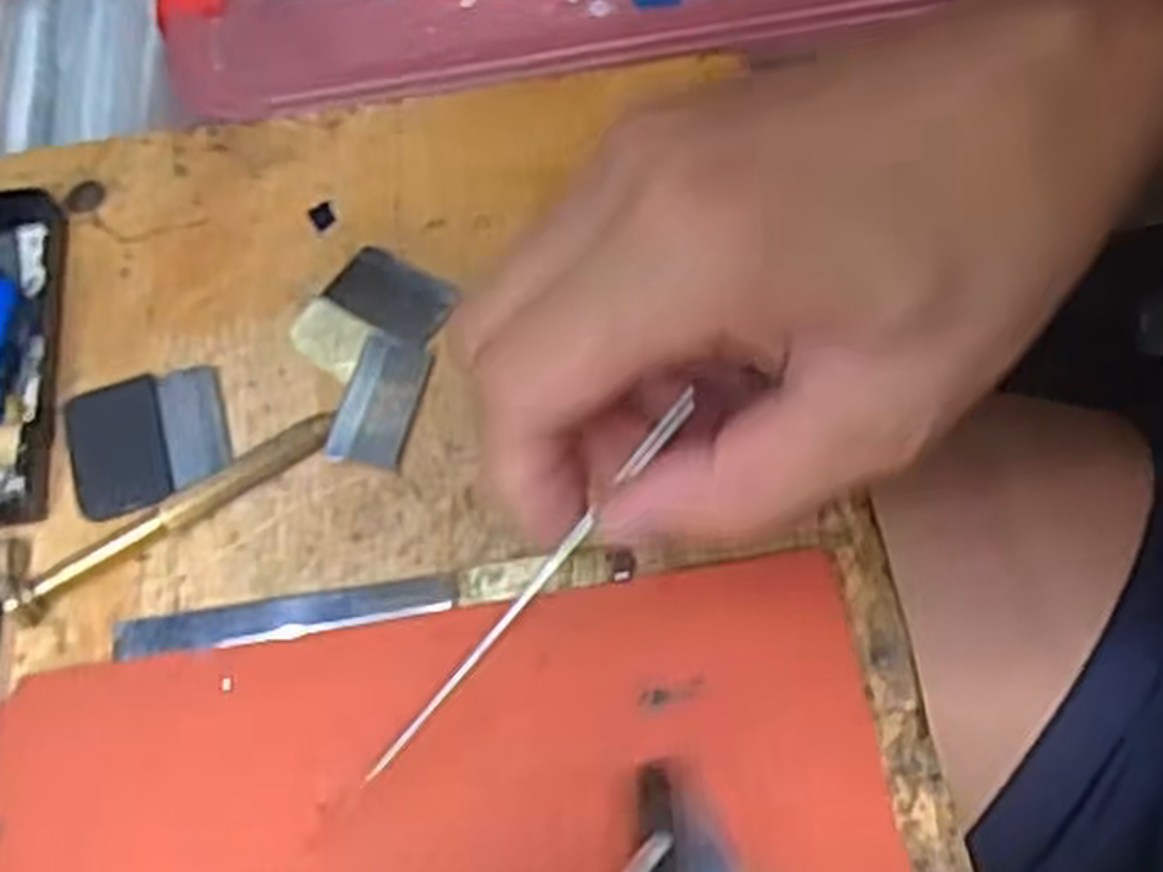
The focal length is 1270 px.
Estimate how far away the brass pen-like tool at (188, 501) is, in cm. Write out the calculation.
Opposite edges: (6, 611), (332, 423)
Real size parallel to the image plane ≈ 9.6 cm
Apparent size = √((332 − 6)² + (611 − 423)²) = 376 px
Distance = focal length × real size ÷ apparent size = 1270 × 9.6 ÷ 376 = 32.4 cm
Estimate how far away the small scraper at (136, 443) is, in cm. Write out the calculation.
Opposite edges: (68, 461), (229, 425)
Real size parallel to the image plane ≈ 4.4 cm
Apparent size = √((229 − 68)² + (461 − 425)²) = 165 px
Distance = focal length × real size ÷ apparent size = 1270 × 4.4 ÷ 165 = 33.9 cm
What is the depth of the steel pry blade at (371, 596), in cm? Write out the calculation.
Opposite edges: (114, 646), (632, 563)
Real size parallel to the image plane ≈ 12.9 cm
Apparent size = √((632 − 114)² + (646 − 563)²) = 525 px
Distance = focal length × real size ÷ apparent size = 1270 × 12.9 ÷ 525 = 31.2 cm
